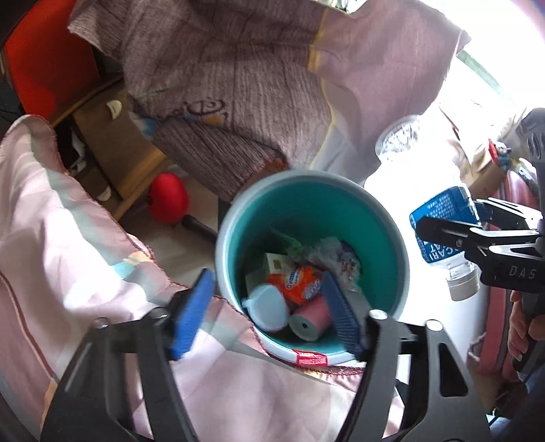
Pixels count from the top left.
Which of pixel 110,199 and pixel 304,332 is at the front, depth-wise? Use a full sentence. Of pixel 110,199 and pixel 304,332, the one in front from the camera's view is pixel 304,332.
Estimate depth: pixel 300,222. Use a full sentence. The range from the camera to pixel 300,222 is 34.0 centimeters.
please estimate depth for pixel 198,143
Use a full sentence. The range from the camera to pixel 198,143 is 27.0 centimeters.
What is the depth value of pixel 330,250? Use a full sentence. The distance from the camera to pixel 330,250 is 31.2 centimeters.
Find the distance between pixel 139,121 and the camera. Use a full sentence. The distance from the camera to pixel 139,121 comes out to 29.8 centimeters.
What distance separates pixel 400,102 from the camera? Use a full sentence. The image puts pixel 400,102 at a depth of 33.1 centimeters.
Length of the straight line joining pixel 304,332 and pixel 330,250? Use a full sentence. The distance separating pixel 304,332 and pixel 330,250 is roughly 13.0 centimeters.
